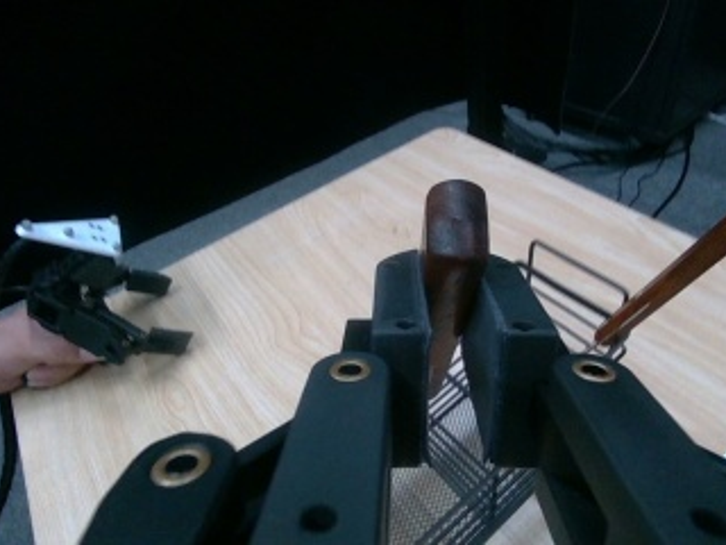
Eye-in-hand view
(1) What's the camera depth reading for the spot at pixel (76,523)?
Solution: Roughly 0.373 m.
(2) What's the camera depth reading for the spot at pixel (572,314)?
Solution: Roughly 0.426 m.
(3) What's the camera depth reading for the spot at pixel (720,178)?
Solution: Roughly 1.440 m.
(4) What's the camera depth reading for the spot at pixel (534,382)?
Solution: Roughly 0.076 m.
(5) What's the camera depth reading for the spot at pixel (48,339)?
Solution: Roughly 0.433 m.
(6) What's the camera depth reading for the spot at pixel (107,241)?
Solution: Roughly 0.430 m.
